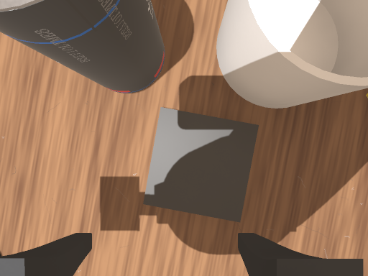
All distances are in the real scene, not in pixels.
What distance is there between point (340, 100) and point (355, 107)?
0.01 metres

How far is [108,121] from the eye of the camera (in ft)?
0.62

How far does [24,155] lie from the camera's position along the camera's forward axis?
0.19 metres

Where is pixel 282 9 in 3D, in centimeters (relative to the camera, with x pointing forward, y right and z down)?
(18.0, 6.7, -8.7)

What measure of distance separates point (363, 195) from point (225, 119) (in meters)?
0.11

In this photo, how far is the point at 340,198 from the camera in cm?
18.6

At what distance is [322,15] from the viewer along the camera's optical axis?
0.18 m

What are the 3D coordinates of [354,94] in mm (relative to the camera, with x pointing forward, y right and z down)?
(184, 118, -30)

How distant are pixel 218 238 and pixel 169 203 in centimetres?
4.4

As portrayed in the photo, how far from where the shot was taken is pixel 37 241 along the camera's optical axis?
7.53 inches

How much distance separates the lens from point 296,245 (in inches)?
7.39

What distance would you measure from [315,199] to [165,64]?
0.14 meters

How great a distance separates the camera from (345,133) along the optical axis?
185 mm

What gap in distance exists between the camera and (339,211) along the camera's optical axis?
0.19m
